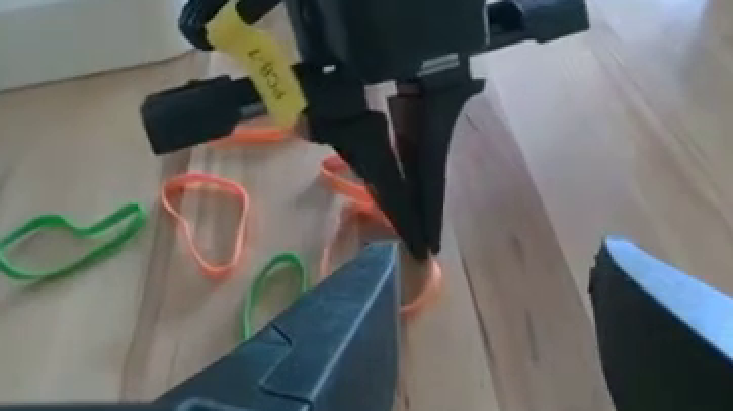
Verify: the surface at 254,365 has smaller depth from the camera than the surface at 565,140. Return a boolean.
True
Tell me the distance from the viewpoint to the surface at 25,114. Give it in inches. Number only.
17.1
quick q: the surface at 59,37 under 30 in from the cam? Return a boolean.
True
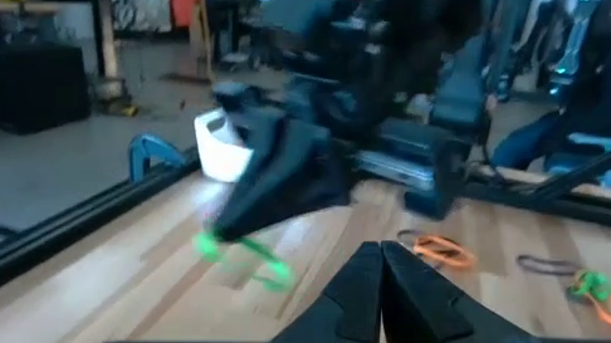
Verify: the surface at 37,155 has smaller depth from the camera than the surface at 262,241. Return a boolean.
False
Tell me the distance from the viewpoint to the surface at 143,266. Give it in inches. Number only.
15.8
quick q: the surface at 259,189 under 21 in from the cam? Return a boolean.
True
